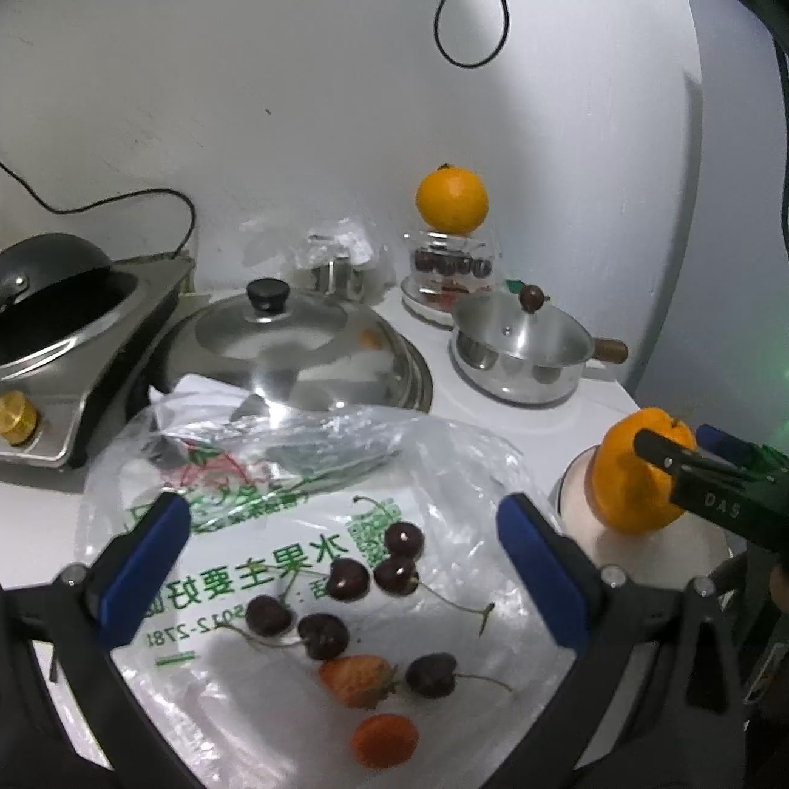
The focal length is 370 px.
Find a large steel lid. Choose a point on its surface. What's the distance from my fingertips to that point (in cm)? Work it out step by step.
Where the fingertips would meet: at (341, 489), depth: about 13.1 cm
Large steel lid: at (301, 349), depth: about 32.3 cm
Forward = object depth - fingertip depth = 32.3 - 13.1 = 19.2 cm
Right of the fingertips: about -3.5 cm
Down from the fingertips: about -7.3 cm
Distance = sqrt(forward^2 + right^2 + down^2) = sqrt(19.2^2 + (-3.5)^2 + (-7.3)^2) = 20.8 cm
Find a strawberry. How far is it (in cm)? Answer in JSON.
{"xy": [358, 680], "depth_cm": 14.2}
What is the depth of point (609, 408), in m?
0.356
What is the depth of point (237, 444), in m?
0.238
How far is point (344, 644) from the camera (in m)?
0.170
